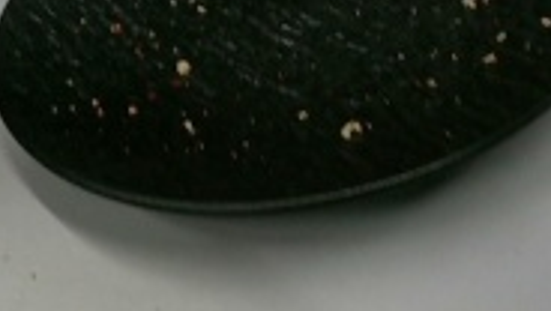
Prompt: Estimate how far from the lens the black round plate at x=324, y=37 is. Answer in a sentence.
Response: The depth at the black round plate at x=324, y=37 is 22 cm.

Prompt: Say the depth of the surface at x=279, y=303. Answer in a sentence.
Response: Seen from the camera, the surface at x=279, y=303 lies at a depth of 16 cm.

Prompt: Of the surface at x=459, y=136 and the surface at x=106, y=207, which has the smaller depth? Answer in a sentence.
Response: Measured from the camera, the closer of the surface at x=459, y=136 and the surface at x=106, y=207 is the surface at x=459, y=136.

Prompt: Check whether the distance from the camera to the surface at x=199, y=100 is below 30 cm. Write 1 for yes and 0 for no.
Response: 1

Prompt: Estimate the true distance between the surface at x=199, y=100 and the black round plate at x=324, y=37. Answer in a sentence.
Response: A string stretched from the surface at x=199, y=100 to the black round plate at x=324, y=37 would measure 5 cm.

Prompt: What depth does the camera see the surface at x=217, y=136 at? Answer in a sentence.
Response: The surface at x=217, y=136 has a depth from the camera of 19 cm.

